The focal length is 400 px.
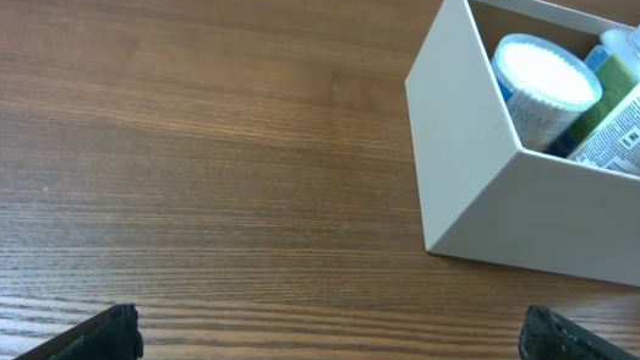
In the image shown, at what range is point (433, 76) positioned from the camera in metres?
0.302

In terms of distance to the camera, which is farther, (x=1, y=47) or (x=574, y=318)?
(x=1, y=47)

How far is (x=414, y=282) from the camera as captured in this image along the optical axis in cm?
24.4

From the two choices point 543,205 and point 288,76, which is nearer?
point 543,205

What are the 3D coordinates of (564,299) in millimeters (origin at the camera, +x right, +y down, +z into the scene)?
(165, 80, 259)

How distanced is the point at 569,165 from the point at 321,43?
26.3cm

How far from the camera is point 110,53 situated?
313 mm

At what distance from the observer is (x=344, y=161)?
29.4 cm

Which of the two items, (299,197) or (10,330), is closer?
(10,330)

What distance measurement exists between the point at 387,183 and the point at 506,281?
0.104 m

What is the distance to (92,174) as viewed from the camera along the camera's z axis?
0.243 metres

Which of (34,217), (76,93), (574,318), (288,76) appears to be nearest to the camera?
(34,217)

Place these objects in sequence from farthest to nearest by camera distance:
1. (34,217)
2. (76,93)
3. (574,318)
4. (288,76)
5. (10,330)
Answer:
(288,76)
(76,93)
(574,318)
(34,217)
(10,330)

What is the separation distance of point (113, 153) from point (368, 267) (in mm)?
177

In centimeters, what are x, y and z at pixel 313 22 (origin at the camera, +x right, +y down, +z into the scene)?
(-0.6, -15.9, 40.4)

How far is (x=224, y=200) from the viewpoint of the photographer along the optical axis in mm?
252

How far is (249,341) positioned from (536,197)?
16.7 cm

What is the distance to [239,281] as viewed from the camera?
0.728ft

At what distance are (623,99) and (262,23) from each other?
30.3cm

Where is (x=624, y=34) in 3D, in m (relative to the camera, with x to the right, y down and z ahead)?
(0.235, -0.112, 0.296)

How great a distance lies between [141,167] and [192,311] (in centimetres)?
10.1

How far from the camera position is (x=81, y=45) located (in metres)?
0.311

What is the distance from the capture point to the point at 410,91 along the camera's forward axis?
0.351 m
